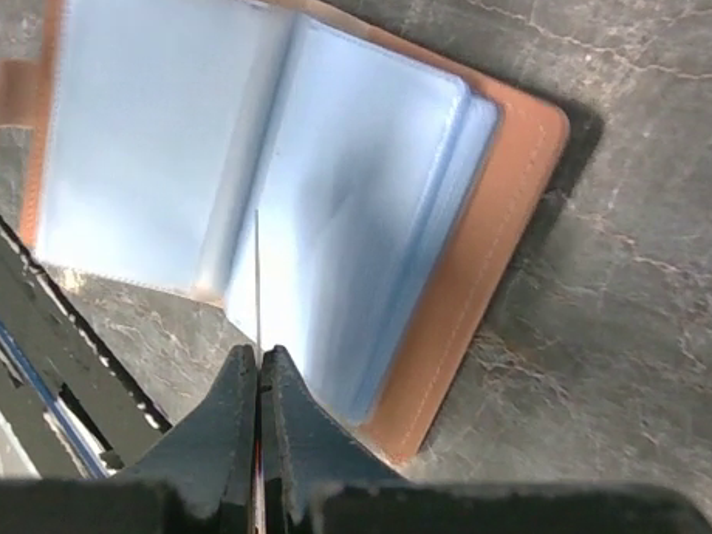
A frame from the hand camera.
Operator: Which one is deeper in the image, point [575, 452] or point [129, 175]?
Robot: point [129, 175]
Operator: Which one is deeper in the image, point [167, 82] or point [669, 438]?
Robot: point [167, 82]
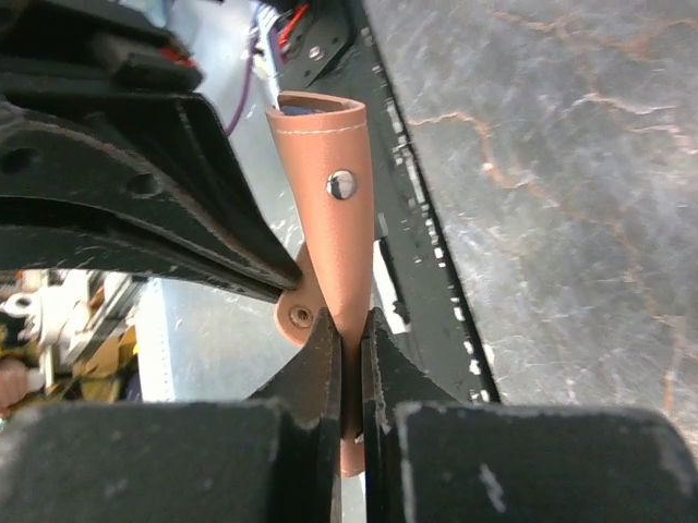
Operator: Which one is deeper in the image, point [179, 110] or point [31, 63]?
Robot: point [179, 110]
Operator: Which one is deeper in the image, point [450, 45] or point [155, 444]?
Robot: point [450, 45]
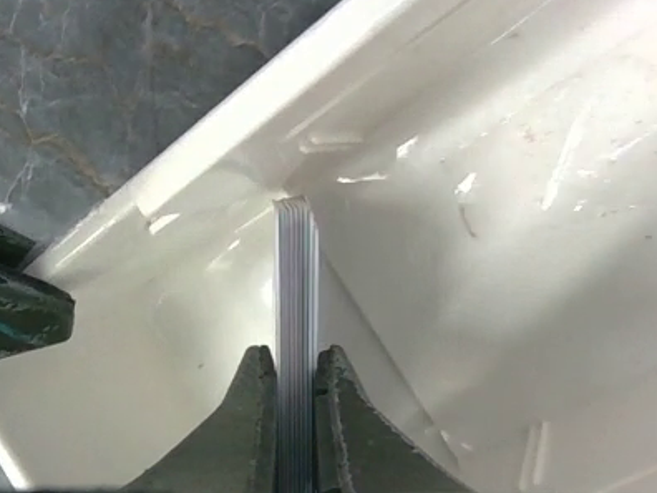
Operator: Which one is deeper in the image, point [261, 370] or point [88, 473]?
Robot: point [88, 473]
